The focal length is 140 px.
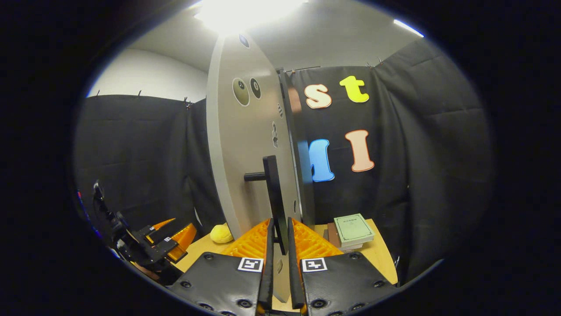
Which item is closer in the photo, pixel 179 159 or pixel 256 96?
pixel 256 96

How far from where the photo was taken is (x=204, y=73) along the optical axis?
1676mm

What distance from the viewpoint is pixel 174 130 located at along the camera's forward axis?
1.035 metres

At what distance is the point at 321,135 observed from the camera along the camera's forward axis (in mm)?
892

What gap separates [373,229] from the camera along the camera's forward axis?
58.3 centimetres

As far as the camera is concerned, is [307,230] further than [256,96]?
No

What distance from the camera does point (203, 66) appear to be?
149.0 cm

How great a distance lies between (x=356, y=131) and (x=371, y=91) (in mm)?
415

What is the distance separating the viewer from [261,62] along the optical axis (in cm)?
27.4

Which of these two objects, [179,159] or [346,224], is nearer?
[346,224]

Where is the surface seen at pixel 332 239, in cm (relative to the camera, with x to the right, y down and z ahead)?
(25.2, 43.9, 55.0)

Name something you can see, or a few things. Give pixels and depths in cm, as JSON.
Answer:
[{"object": "yellow sponge", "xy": [220, 234], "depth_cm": 54.6}, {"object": "black door handle", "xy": [274, 197], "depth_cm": 12.8}]

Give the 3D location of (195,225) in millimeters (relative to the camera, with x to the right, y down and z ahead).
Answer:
(-800, 678, 986)

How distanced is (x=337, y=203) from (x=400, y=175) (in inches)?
20.36

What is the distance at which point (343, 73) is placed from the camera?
822 mm

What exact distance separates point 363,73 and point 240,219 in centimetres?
129.3

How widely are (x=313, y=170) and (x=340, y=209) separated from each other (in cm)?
37.3

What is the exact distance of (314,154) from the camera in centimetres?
90.7
